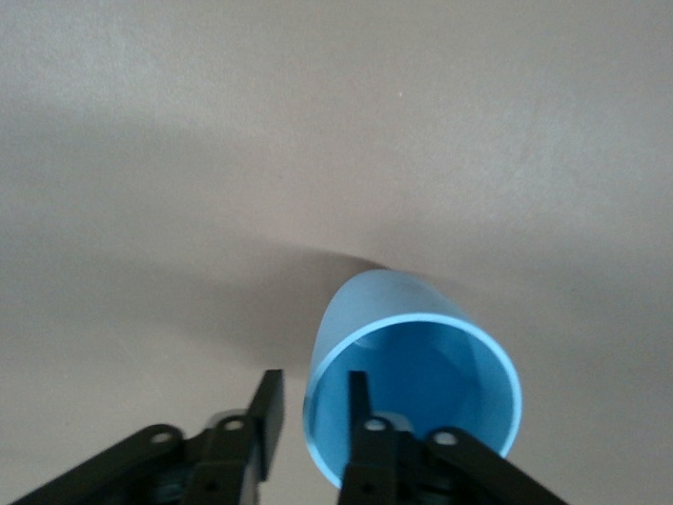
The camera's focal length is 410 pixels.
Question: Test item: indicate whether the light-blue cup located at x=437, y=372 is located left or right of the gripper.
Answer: right

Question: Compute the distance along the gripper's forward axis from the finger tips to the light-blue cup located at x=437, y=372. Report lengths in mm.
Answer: ~30 mm

